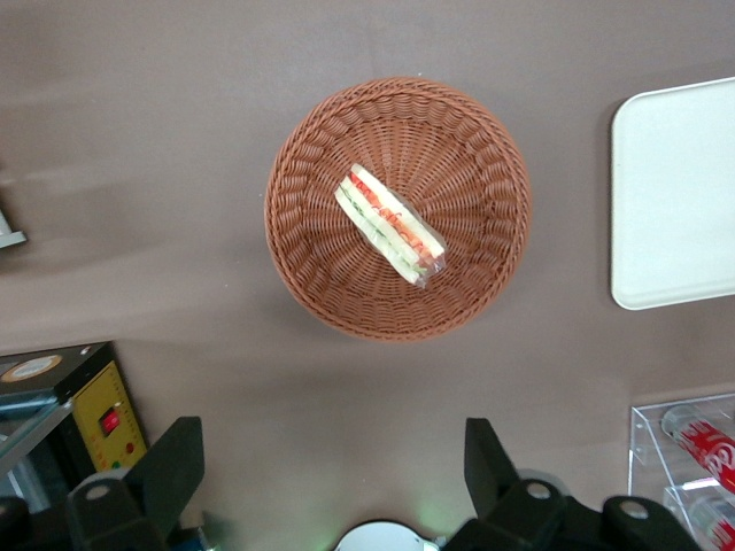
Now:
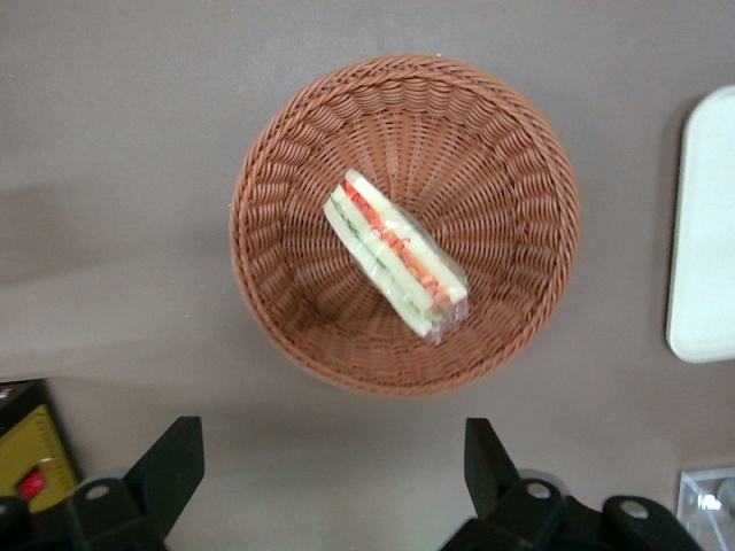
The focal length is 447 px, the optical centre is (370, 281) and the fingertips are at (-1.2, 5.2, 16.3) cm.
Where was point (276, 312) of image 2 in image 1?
[300, 277]
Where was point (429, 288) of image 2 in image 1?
[416, 248]
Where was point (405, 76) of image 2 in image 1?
[394, 92]
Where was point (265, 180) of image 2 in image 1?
[290, 174]
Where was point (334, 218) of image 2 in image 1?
[343, 201]
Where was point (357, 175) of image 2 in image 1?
[360, 167]
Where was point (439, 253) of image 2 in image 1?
[424, 224]
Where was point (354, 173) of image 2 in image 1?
[357, 167]
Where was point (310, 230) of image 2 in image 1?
[324, 212]
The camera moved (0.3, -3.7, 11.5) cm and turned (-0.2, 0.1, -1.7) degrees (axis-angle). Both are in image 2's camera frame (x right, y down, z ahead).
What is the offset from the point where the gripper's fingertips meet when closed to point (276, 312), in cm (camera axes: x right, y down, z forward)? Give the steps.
Match in image 1: (300, 277)
Lens distortion: small
Without the rotation = (300, 277) rotated by (0.2, -0.1, 1.7) degrees = (299, 273)
Parallax in y = 273 - 312 = -39 px
Pixels from centre = 273 - 281 = -8 px
Depth = (focal length × move down - pixels from centre × move ahead) / parallax = (447 × (-3.7) - (-8) × 11.5) / (-39) = (-1653.9 - (-92)) / (-39) = -1561.9 / (-39) = 40.0 cm
Right of the camera = (x - centre x) × depth / focal length = (276 - 370) × 40.0 / 447 = -8.4 cm
Down from the camera = (y - centre y) × depth / focal length = (312 - 281) × 40.0 / 447 = 2.8 cm
Offset = (right, down, depth) - fingertips = (-8.4, 2.8, 40.0) - (-1.2, 5.2, 16.3) = (-7.2, -2.4, 23.7) cm
If I closed now, would that point be between the fingertips? no
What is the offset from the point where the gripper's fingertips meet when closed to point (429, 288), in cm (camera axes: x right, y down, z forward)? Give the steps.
Match in image 1: (416, 248)
Lens distortion: small
Without the rotation = (416, 248) rotated by (0.2, -0.1, 1.7) degrees = (416, 248)
Parallax in y = 248 - 288 = -40 px
Pixels from centre = 248 - 281 = -33 px
Depth = (focal length × move down - pixels from centre × move ahead) / parallax = (447 × (-3.7) - (-33) × 11.5) / (-40) = (-1653.9 - (-379.5)) / (-40) = -1274.4 / (-40) = 31.9 cm
Right of the camera = (x - centre x) × depth / focal length = (429 - 370) × 31.9 / 447 = 4.2 cm
Down from the camera = (y - centre y) × depth / focal length = (288 - 281) × 31.9 / 447 = 0.5 cm
Offset = (right, down, depth) - fingertips = (4.2, 0.5, 31.9) - (-1.2, 5.2, 16.3) = (5.4, -4.7, 15.6) cm
If I closed now, would that point be between the fingertips? no
